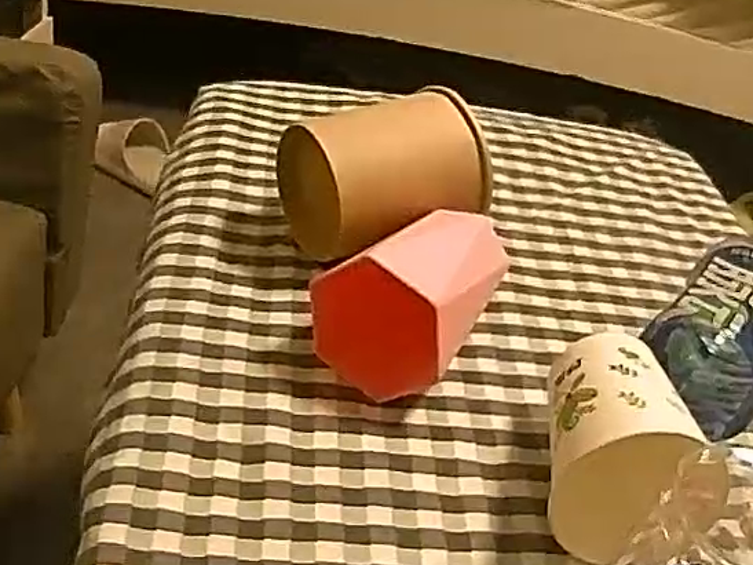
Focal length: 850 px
If the pink faceted cup near column 406, row 307 were picked up and set down at the white printed paper cup near column 614, row 443, it would have traveled across the image to the right.
The blue-labelled cup near column 726, row 327 sits, compared with the pink faceted cup near column 406, row 307, to the right in the photo.
Since the blue-labelled cup near column 726, row 327 won't move, the brown paper cup near column 387, row 182 must go to the right in the image to meet it.
Sliding the white printed paper cup near column 614, row 443 over to the brown paper cup near column 387, row 182 would move it in the image in this vertical direction: up.
In image terms, the vertical direction the blue-labelled cup near column 726, row 327 must move to reach the white printed paper cup near column 614, row 443 is down.
Vertical direction in the photo, the white printed paper cup near column 614, row 443 to the pink faceted cup near column 406, row 307: up.
